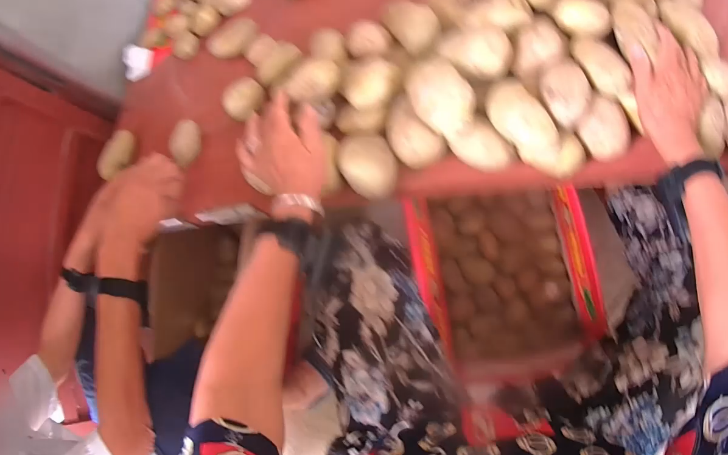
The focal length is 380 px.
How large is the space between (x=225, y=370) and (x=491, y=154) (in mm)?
314

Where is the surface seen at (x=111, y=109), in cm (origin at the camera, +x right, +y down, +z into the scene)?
(-61.6, -28.2, 71.9)

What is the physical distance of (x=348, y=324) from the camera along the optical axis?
0.469 m

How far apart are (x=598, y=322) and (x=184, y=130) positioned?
68.2 cm

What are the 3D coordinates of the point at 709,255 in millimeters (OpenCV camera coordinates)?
(264, 19, 198)

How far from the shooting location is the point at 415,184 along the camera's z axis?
16.18 inches

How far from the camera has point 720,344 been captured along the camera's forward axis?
16.6 cm

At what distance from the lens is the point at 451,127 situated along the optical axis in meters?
0.338

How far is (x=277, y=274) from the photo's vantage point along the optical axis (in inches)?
13.21

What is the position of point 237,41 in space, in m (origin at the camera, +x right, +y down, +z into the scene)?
(-0.209, -0.292, 0.519)

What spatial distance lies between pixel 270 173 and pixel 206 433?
274mm

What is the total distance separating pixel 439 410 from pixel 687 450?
1.044 ft

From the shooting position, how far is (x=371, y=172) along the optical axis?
0.389m

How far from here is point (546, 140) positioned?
12.12 inches

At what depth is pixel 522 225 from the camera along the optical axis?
0.702 m

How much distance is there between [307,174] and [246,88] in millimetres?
196

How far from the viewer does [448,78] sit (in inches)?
12.88

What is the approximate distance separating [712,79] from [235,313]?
0.557 m
